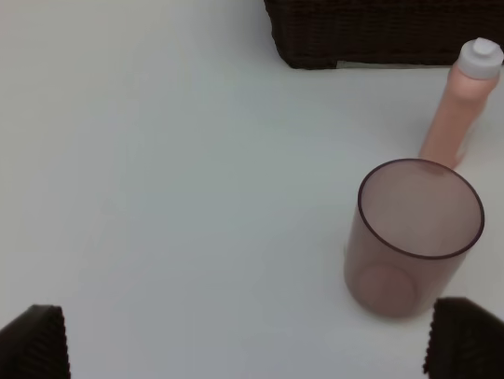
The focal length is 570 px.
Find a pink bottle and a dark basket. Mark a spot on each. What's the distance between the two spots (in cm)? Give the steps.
Pink bottle: at (462, 107), depth ≈ 40.8 cm
Dark basket: at (395, 19), depth ≈ 49.1 cm
Difference across the image ≈ 8.9 cm
Depth difference = 49.1 − 40.8 = 8.3 cm
Distance = √(difference across the image² + depth difference²) = √(8.9² + 8.3²) = 12.2 cm
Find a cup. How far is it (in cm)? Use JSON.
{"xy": [415, 238], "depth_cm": 38.8}
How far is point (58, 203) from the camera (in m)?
0.455
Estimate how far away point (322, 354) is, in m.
0.368
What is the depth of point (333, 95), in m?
0.525
